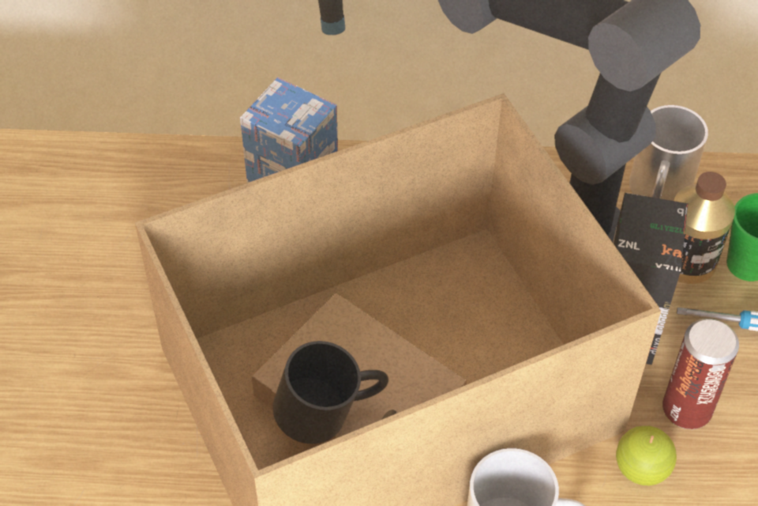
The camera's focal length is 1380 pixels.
What's the camera depth reading for the bottle at x=704, y=226? [m]
Around 1.47 m.
What's the camera depth reading for the can at x=699, y=373? [m]
Around 1.35 m.
What's the camera depth reading for the mug at x=323, y=387? [m]
Around 1.40 m.
